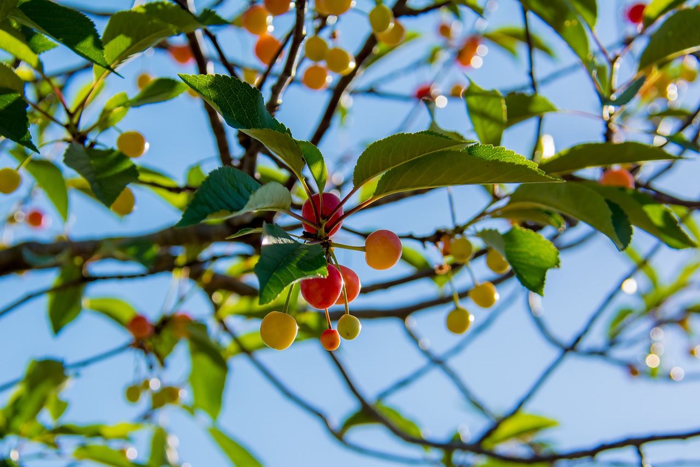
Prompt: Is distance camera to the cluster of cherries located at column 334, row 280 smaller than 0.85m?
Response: Yes.

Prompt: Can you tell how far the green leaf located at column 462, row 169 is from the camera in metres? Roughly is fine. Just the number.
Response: 0.36

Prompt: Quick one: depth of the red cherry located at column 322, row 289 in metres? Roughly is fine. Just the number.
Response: 0.36

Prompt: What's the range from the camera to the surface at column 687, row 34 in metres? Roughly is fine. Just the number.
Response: 0.52

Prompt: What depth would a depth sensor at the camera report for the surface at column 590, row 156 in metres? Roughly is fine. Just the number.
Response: 0.46

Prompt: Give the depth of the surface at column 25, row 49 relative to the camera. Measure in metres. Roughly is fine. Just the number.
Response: 0.46

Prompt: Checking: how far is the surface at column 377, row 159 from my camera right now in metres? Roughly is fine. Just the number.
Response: 0.37

